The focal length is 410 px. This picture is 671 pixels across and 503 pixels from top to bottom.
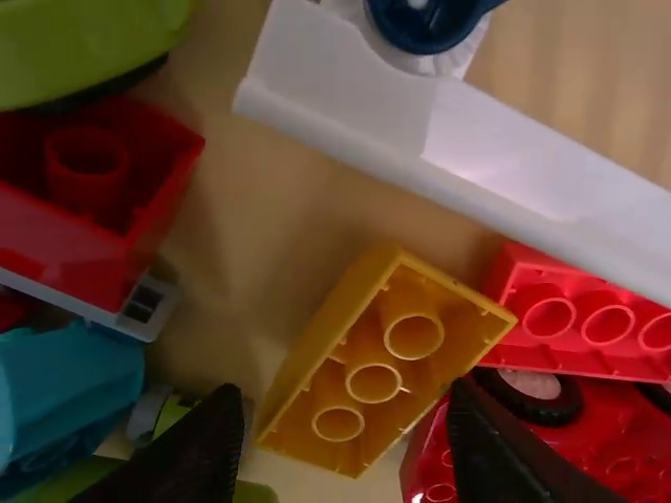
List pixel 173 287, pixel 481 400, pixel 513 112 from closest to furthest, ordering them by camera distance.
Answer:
pixel 513 112
pixel 481 400
pixel 173 287

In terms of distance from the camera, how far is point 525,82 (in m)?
0.09

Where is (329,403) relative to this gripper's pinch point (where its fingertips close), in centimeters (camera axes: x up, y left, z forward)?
(-0.2, 0.4, 0.5)

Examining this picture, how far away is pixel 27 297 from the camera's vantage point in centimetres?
9.8

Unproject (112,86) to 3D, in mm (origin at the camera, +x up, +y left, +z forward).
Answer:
(27, 37, 64)

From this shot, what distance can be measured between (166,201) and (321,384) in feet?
0.18

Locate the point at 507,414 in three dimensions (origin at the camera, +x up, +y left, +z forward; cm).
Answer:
(-2.9, -3.0, 7.4)

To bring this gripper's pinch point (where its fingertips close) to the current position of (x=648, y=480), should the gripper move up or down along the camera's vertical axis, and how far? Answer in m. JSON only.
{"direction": "down", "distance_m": 0.028}

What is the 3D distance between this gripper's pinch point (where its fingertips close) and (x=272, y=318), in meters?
0.04

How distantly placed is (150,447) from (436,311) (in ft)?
0.20

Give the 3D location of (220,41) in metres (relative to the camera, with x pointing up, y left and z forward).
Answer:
(0.043, 0.025, 0.082)

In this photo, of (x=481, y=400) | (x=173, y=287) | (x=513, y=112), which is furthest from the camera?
(x=173, y=287)

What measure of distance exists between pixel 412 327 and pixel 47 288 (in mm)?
79

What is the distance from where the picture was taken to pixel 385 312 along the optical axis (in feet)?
0.29

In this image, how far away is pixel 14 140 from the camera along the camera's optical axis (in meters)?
0.07

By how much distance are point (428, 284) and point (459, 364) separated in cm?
2.2

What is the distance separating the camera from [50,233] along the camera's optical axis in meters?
0.07

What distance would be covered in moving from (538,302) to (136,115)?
10.0 cm

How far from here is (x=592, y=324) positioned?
109 mm

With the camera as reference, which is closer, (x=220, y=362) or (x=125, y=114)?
(x=125, y=114)

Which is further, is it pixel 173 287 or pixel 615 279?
pixel 173 287

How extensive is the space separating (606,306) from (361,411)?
67mm

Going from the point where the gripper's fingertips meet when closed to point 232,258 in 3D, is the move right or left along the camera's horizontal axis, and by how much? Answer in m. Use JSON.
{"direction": "left", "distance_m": 0.030}

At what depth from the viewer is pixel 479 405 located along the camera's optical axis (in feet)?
0.25

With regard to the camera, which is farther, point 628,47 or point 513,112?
point 628,47

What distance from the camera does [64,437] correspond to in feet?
0.34

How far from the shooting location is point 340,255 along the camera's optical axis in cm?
10.7
